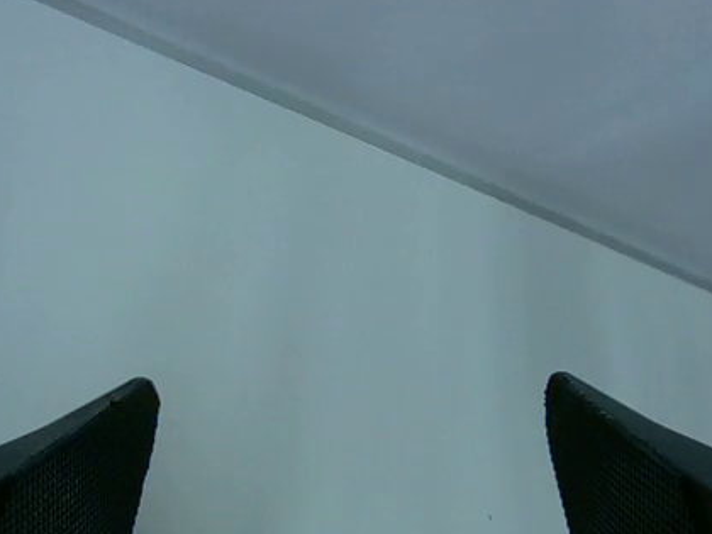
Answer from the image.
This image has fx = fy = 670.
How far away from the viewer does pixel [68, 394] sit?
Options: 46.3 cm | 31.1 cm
46.3 cm
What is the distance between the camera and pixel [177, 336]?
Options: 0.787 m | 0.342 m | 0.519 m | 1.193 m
0.519 m
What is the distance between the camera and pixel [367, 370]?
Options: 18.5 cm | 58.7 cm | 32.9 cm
58.7 cm
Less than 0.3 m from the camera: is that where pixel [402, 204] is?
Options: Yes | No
No
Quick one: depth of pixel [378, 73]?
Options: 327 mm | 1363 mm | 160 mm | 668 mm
668 mm
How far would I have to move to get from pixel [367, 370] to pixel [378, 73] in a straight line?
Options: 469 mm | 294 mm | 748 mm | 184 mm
294 mm
